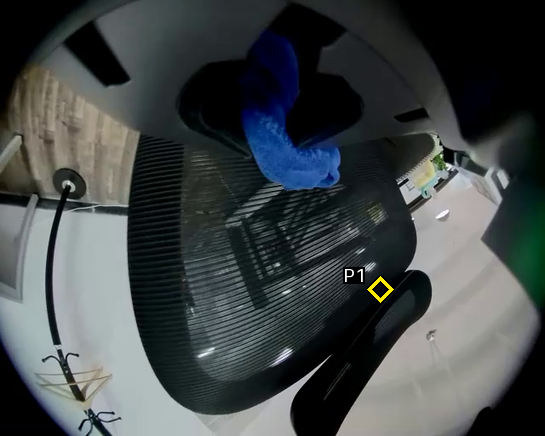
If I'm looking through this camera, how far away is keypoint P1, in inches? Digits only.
6.7
